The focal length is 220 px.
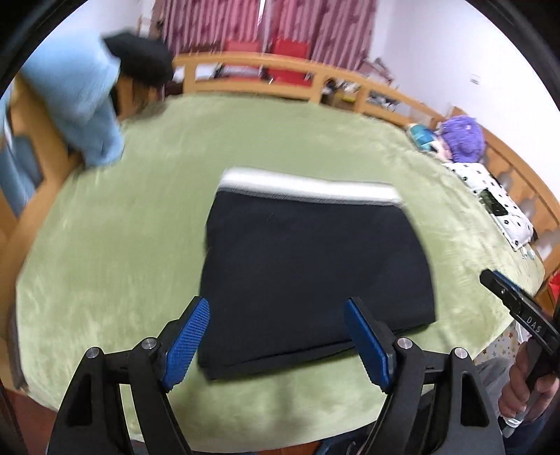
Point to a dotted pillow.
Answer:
(514, 219)

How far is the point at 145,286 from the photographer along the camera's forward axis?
0.25 meters

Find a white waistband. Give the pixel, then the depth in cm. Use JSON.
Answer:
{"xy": [307, 186], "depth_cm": 34.0}

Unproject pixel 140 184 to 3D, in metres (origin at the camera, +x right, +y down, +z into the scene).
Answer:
(-0.296, -0.126, 0.389)

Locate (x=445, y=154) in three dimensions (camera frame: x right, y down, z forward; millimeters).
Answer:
(1013, -527, 914)

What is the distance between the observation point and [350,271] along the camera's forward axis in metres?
0.26

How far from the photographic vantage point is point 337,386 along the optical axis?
0.664 feet

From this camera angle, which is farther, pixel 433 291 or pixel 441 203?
pixel 441 203

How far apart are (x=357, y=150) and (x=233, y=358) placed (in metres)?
0.73

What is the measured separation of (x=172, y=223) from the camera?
33.0 centimetres

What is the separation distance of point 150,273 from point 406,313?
351 millimetres

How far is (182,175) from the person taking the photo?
1.396 feet

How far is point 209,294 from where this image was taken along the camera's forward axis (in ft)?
0.74

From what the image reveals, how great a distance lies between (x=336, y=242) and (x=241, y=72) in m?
1.88

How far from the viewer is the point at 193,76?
764 mm

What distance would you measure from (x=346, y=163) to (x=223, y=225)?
1.499ft

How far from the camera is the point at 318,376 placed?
0.21 metres

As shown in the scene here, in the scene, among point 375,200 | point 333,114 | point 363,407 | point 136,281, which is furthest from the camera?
point 333,114

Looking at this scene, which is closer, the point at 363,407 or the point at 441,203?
the point at 363,407

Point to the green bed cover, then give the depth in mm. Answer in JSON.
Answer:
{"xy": [122, 245], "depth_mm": 283}
